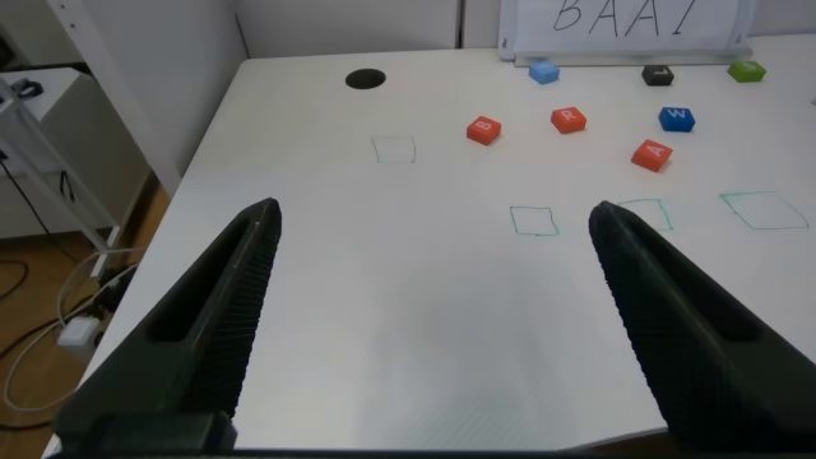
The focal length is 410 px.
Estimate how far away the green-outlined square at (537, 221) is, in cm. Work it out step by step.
Actual span ≈ 4.0 cm
Opposite edges: (513, 221), (553, 221)
Span in pixels = 553 - 513 = 40 px
Distance from the camera = focal length · actual span / span in pixels = 410 · 4.0 / 40 = 41.0 cm
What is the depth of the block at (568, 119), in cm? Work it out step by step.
Actual span ≈ 3.8 cm
Opposite edges: (552, 122), (585, 117)
Span in pixels = √((585 - 552)² + (122 - 117)²) = 33 px
Distance from the camera = focal length · actual span / span in pixels = 410 · 3.8 / 33 = 47.2 cm
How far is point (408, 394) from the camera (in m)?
0.296
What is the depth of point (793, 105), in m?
0.519
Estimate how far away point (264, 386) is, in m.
0.304
